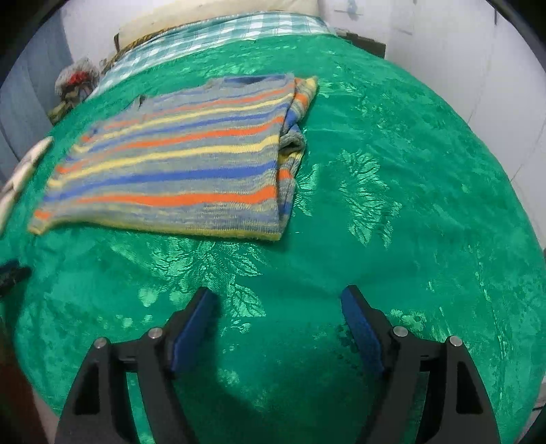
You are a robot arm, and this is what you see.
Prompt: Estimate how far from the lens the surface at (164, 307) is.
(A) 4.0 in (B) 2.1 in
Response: A

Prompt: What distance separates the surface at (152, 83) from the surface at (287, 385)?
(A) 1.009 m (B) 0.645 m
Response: B

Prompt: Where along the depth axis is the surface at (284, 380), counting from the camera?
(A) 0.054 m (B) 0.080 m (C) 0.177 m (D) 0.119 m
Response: B

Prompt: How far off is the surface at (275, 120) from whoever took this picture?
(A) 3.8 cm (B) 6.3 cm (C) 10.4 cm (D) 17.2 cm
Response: D

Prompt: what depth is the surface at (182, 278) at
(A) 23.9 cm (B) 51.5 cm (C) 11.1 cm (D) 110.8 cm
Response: C

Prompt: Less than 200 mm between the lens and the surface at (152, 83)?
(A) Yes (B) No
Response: B

